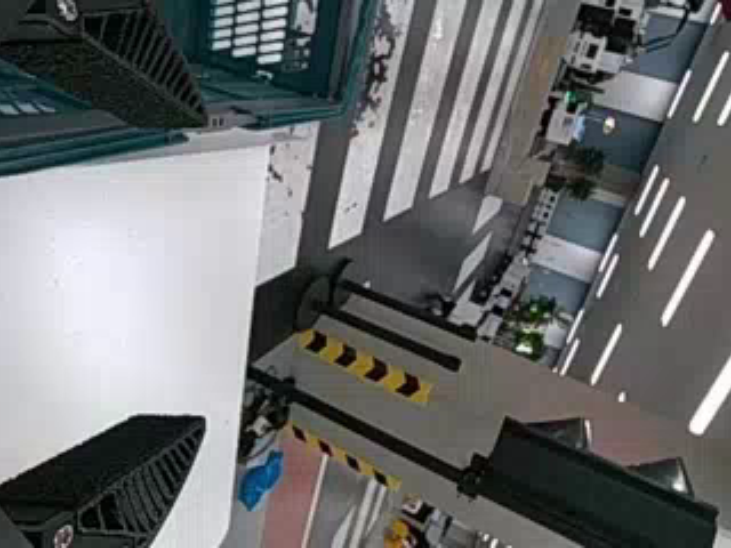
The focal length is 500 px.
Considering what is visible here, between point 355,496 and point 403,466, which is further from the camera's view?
point 355,496

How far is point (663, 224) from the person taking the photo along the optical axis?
807.8 cm

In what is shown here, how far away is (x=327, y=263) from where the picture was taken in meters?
2.813

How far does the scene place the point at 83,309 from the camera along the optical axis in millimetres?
456

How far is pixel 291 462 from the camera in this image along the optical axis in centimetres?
344.8

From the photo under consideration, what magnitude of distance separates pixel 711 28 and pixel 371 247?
12.617 meters

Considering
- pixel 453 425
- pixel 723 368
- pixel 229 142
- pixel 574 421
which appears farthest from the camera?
pixel 723 368

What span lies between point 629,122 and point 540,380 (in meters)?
12.761

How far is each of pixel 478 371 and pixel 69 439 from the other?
8.446 ft

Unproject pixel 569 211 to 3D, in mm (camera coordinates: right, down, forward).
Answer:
(5976, -1836, 14107)

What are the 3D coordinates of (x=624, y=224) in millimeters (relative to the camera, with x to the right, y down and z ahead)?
(6848, -1298, 12649)

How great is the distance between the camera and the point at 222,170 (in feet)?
1.806

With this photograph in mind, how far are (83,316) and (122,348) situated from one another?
0.070 meters

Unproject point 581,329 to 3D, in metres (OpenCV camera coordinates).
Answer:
(5.443, 1.412, 12.163)

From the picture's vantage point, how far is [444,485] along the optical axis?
8.743 feet

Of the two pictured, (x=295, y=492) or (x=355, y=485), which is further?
(x=355, y=485)

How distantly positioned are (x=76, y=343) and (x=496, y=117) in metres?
5.539

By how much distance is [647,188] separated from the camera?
11.344 m

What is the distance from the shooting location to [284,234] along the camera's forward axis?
2.255m

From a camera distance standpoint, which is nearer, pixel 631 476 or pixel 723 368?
pixel 631 476

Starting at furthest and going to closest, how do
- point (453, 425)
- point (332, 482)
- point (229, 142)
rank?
point (332, 482)
point (453, 425)
point (229, 142)

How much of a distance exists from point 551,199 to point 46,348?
15080mm

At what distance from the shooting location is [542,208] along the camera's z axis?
14.322 meters
